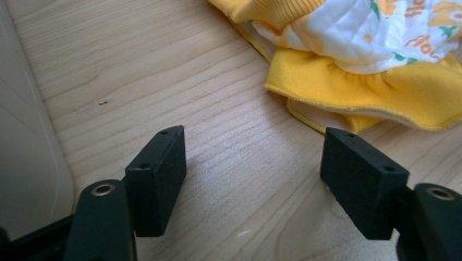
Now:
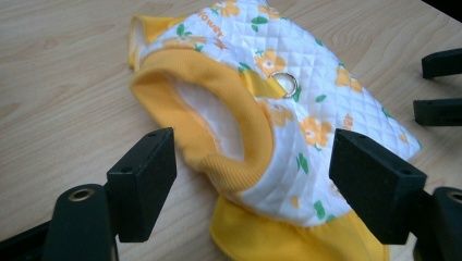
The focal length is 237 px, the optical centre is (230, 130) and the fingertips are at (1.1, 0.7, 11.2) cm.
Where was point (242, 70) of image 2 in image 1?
out of view
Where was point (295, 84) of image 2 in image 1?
out of view
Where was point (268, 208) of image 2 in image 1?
[340, 34]
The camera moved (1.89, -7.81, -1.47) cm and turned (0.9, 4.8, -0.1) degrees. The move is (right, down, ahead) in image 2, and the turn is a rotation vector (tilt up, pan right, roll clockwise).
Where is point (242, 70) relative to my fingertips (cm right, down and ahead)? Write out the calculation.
Match in image 1: out of view, so can't triangulate
Depth ≈ 15.3 cm
Right of the camera = (x - centre x) × depth / focal length = (242 - 230) × 15.3 / 237 = 0.8 cm
Down from the camera = (y - centre y) × depth / focal length = (70 - 130) × 15.3 / 237 = -3.9 cm
From the fingertips = (right, down, depth) - fingertips = (0.8, -3.9, 15.3) - (1.1, 0.7, 11.2) = (-0.3, -4.6, 4.1) cm
Would closing now pinch that exact spot? no
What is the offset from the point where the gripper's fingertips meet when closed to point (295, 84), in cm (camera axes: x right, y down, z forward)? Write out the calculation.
Match in image 1: out of view, so can't triangulate
Depth ≈ 18.7 cm
Right of the camera = (x - centre x) × depth / focal length = (295 - 230) × 18.7 / 237 = 5.1 cm
Down from the camera = (y - centre y) × depth / focal length = (84 - 130) × 18.7 / 237 = -3.6 cm
From the fingertips = (right, down, depth) - fingertips = (5.1, -3.6, 18.7) - (1.1, 0.7, 11.2) = (4.0, -4.3, 7.5) cm
Would closing now pinch that exact spot? no
